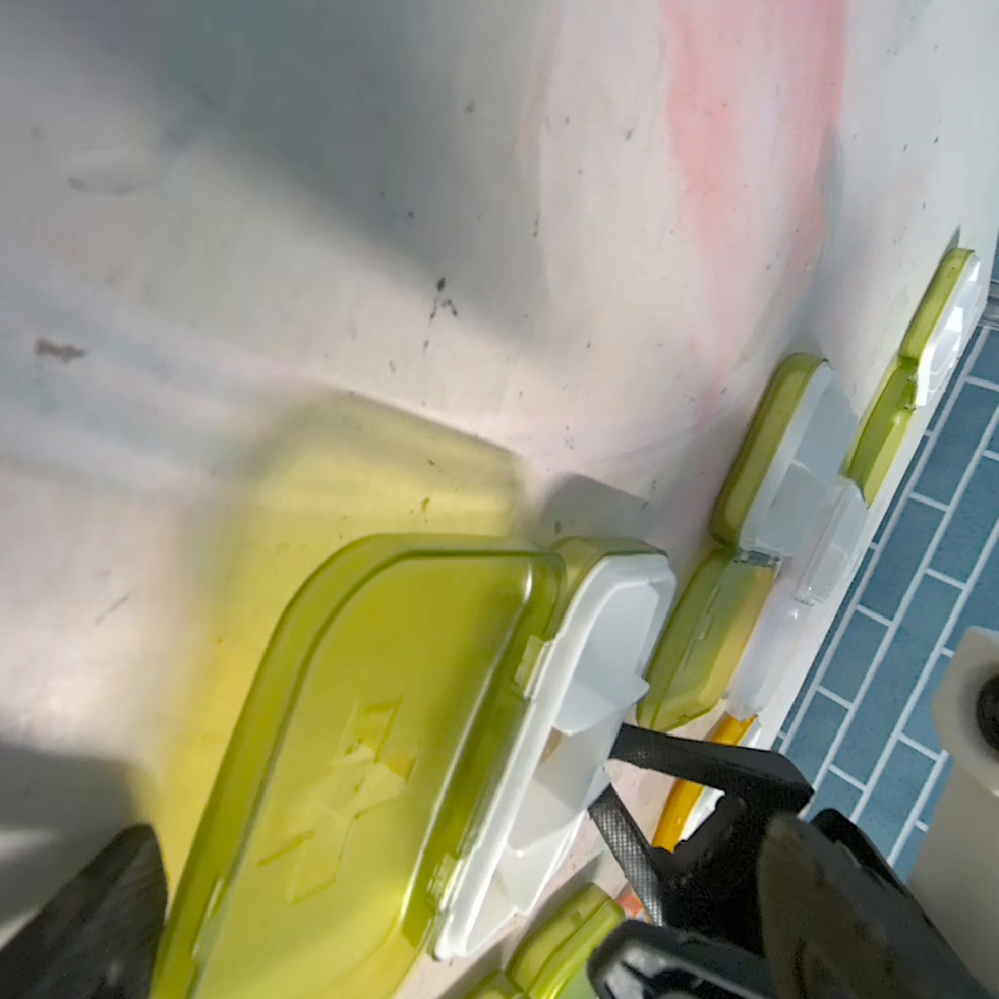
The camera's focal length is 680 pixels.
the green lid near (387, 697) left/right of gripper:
Left.
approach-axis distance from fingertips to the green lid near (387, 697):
0.024 m.
